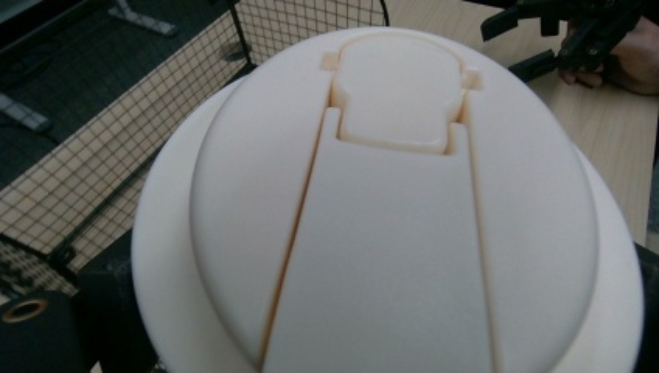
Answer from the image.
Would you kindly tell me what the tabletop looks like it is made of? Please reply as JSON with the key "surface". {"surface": "light wood"}
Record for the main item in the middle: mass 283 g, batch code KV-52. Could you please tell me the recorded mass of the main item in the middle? 283 g
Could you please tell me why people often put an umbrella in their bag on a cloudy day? They carry it so they can stay dry if it starts to rain.
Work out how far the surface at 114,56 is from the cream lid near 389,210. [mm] From the surface at 114,56 to the cream lid near 389,210 it is 1992 mm.
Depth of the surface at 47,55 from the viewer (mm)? The distance from the camera to the surface at 47,55 is 1687 mm.
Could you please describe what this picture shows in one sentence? A large, round, cream-coloured lid with a raised tab fills the middle of the view, with black mesh and a light wooden tabletop behind it.
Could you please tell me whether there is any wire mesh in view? Yes, there is.
